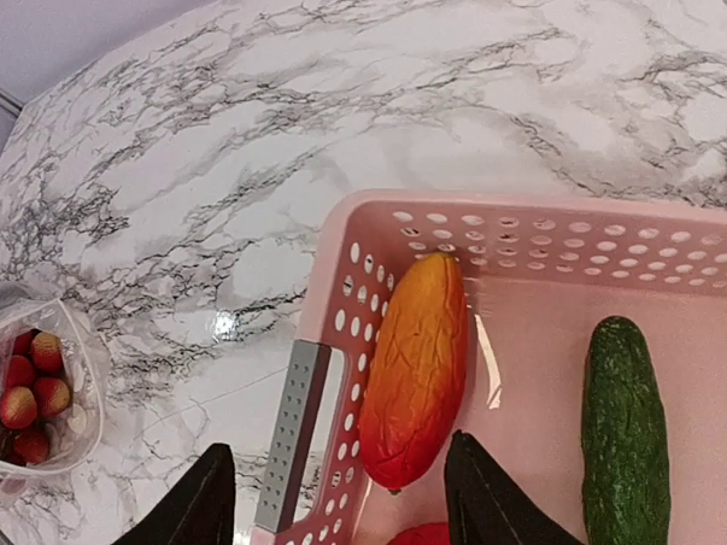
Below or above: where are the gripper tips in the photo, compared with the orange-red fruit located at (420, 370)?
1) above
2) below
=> 2
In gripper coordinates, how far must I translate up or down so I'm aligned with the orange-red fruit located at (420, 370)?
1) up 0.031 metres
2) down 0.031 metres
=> 2
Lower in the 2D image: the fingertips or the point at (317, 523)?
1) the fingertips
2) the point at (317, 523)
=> 2
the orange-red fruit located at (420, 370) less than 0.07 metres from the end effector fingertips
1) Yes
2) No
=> 2
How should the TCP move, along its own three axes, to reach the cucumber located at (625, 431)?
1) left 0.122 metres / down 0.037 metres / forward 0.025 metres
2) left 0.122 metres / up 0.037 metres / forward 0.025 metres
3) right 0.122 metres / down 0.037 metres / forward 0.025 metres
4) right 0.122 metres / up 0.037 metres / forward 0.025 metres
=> 3
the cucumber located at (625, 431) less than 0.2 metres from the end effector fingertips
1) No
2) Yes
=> 2
